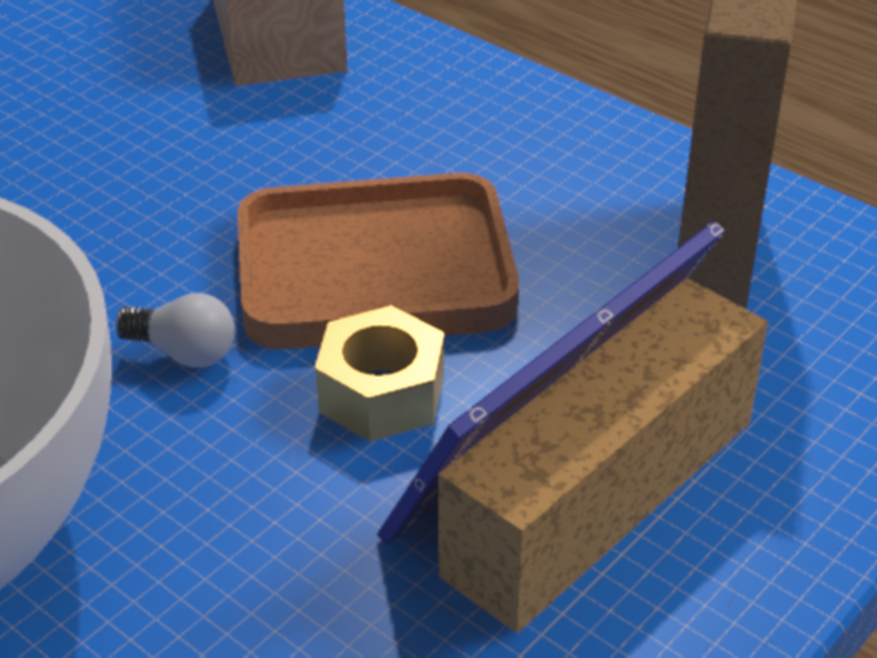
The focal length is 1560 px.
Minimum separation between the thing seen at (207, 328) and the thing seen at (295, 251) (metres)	0.006
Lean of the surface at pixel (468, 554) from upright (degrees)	0
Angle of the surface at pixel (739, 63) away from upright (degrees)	0
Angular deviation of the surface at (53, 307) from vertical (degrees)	14
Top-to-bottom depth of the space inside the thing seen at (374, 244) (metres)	0.008
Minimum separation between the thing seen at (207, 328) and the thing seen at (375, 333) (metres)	0.033
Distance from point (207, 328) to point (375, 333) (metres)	0.056
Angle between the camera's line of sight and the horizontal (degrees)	41
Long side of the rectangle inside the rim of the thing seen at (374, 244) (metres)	0.090
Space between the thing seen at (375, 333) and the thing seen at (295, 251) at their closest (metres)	0.006
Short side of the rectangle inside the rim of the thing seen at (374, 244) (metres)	0.071
